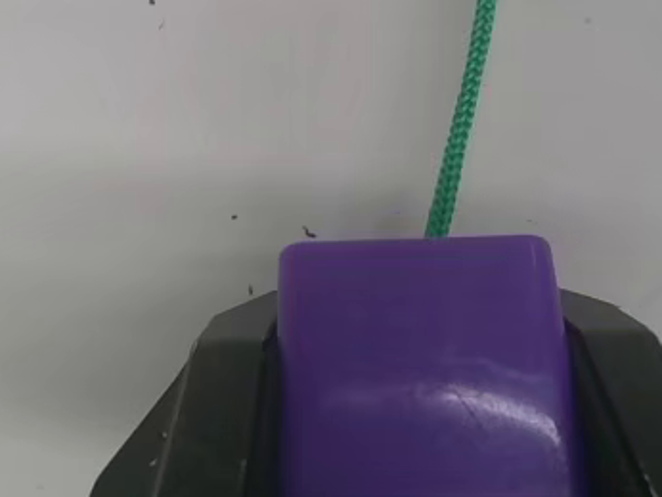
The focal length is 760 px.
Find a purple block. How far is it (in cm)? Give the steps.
Position in the image: (425, 375)
Opposite edges: (283, 391), (566, 380)
Apparent size = √((566 − 283)² + (391 − 380)²) = 283 px
True size ≈ 2.7 cm
Distance from the camera = focal length × true size ÷ apparent size = 760 × 2.7 ÷ 283 = 7.3 cm
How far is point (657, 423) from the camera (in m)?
0.065
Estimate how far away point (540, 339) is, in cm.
7.4
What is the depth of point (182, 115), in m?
0.116
